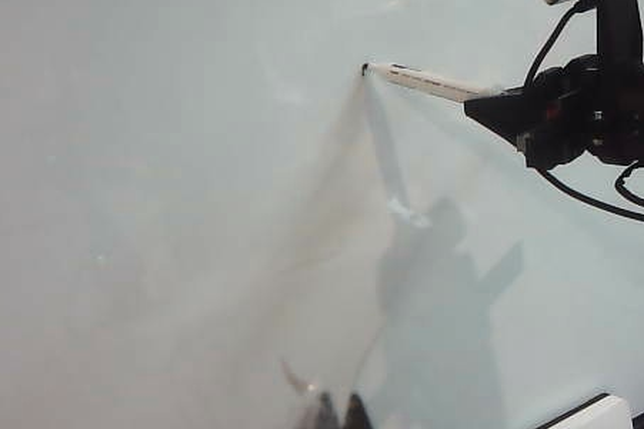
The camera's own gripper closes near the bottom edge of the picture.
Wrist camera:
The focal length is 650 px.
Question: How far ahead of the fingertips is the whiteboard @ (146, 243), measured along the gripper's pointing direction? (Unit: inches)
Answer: 12.7 in

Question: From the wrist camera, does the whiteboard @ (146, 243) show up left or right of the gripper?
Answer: left

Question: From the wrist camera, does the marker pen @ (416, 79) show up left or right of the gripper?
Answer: right

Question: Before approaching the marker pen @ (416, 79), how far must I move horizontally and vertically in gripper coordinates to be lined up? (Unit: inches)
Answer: right: 0.7 in; down: 4.3 in

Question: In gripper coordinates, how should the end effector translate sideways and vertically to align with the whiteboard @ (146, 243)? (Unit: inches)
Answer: left: 7.1 in; down: 8.2 in

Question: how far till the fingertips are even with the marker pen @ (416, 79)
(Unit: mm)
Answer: 401 mm

